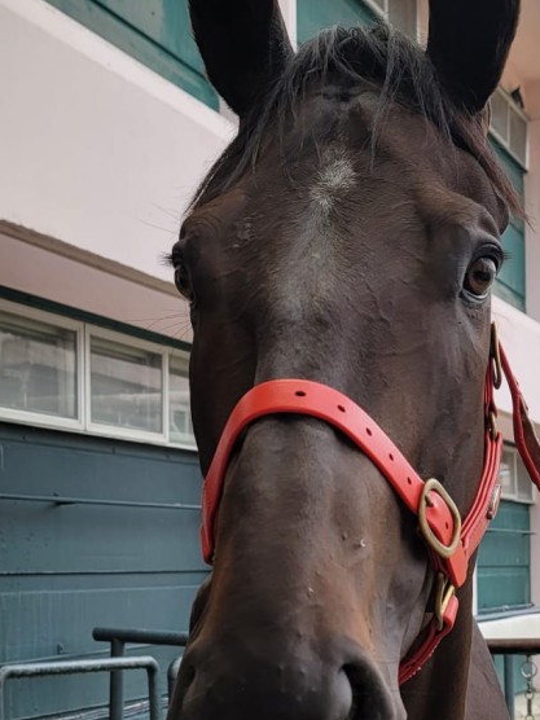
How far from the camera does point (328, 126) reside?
1.47 meters

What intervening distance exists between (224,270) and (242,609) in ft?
1.77

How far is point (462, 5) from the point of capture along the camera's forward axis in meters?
1.69

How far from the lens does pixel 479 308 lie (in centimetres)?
145

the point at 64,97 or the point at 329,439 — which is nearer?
the point at 329,439

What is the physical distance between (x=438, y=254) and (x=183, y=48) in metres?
5.37

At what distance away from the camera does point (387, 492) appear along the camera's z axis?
1140mm

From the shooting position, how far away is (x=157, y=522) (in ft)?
20.2

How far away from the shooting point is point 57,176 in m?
4.45

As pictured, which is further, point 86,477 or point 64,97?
point 86,477

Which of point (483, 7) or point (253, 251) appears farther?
point (483, 7)

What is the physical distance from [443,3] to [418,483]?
83cm

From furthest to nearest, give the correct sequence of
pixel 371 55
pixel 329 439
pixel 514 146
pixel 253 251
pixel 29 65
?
pixel 514 146 → pixel 29 65 → pixel 371 55 → pixel 253 251 → pixel 329 439

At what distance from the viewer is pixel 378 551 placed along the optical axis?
1091 millimetres

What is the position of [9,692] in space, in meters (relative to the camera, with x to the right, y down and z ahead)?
(-1.22, 1.55, 4.93)

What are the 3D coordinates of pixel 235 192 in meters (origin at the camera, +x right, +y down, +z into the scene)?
(-0.04, -0.21, 1.47)

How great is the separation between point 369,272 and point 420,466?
0.77 feet

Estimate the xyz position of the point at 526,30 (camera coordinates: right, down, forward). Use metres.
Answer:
(2.46, -3.06, 10.66)

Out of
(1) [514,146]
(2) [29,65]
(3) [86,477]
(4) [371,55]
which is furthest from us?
(1) [514,146]

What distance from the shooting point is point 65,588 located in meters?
5.43

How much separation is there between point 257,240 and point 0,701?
2311 mm

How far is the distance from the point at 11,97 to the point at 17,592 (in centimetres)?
222

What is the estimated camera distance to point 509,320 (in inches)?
353
